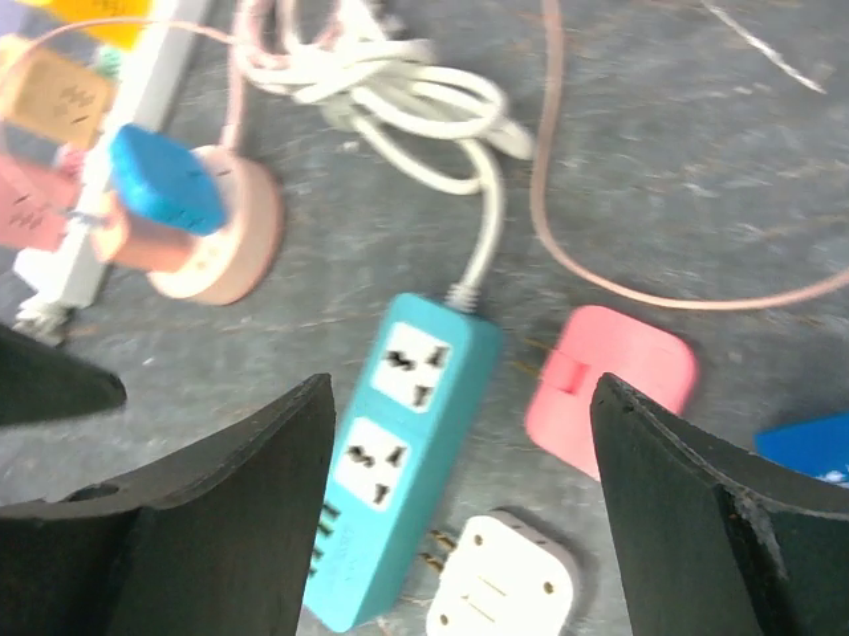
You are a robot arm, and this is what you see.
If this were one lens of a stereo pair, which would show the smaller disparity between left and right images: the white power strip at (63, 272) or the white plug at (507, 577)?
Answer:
The white power strip
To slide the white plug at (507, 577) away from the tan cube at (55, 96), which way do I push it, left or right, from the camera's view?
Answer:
Right
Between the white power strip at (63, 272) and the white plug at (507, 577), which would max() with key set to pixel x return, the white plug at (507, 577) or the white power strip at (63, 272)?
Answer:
The white plug
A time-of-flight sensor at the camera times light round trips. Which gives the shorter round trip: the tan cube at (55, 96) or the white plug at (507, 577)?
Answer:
The white plug
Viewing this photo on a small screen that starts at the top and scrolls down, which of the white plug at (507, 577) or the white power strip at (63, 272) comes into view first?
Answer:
The white power strip
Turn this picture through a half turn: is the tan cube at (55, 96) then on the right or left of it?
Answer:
Right
